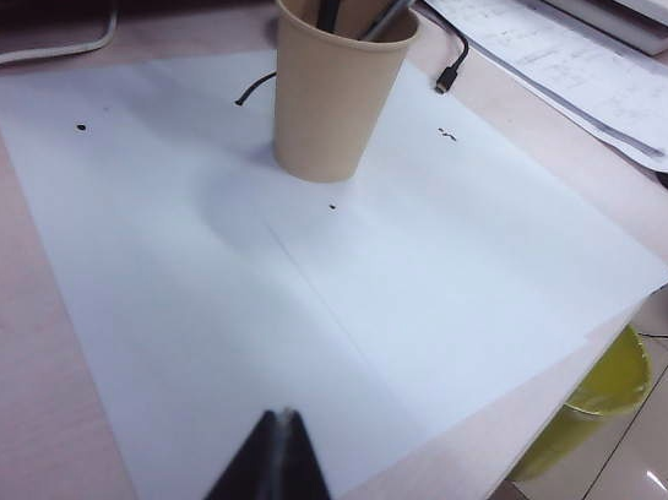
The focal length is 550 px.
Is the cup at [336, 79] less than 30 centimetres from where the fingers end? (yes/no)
yes

